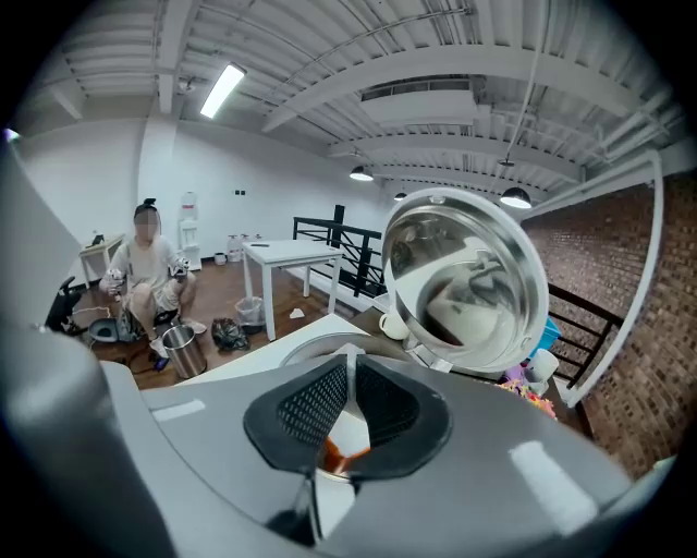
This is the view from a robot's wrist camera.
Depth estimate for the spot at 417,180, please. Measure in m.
5.412 m
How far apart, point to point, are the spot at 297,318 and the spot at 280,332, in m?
0.283 m
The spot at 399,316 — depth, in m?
0.480 m
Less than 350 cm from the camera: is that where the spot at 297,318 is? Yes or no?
Yes
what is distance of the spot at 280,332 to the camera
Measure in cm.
146.8 cm
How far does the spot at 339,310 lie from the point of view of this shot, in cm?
203.3 cm
